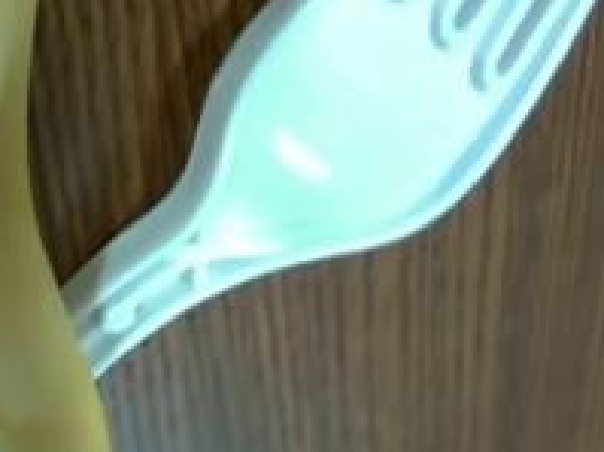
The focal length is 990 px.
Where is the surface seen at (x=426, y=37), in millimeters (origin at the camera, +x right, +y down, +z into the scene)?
(11, -17, 94)

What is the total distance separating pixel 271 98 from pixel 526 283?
0.05 metres

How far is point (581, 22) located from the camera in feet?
0.34

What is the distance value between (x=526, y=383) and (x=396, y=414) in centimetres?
2.0

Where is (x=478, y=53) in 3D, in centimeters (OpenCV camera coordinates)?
(1.6, -1.6, 9.9)

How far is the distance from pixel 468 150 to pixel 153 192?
0.03 m

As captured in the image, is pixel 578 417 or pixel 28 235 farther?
pixel 578 417

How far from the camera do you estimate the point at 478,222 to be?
11.7 cm

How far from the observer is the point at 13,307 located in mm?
85

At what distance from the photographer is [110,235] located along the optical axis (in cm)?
9.2

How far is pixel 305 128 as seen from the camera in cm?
9.3

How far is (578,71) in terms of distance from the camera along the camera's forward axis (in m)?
0.11

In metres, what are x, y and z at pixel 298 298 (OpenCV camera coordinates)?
(-0.001, 0.008, 0.110)

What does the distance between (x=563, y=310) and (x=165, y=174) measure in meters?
0.06

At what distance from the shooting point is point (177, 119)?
3.52 inches

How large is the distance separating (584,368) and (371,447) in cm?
3.2

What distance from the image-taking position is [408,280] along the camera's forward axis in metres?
0.12

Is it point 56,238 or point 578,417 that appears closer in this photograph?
point 56,238

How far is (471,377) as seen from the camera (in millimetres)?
131

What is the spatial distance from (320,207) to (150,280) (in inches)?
0.71
